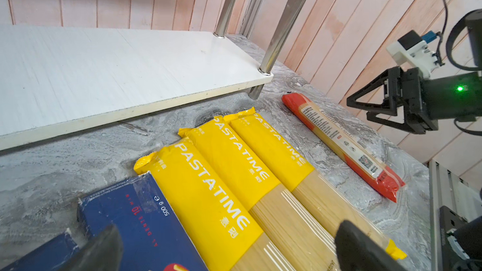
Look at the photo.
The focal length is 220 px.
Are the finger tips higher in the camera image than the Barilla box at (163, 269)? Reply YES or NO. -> YES.
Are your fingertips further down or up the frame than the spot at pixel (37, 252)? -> Up.
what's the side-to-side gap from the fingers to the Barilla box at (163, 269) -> 5.2 centimetres left.
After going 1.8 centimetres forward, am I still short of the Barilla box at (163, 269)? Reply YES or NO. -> YES.
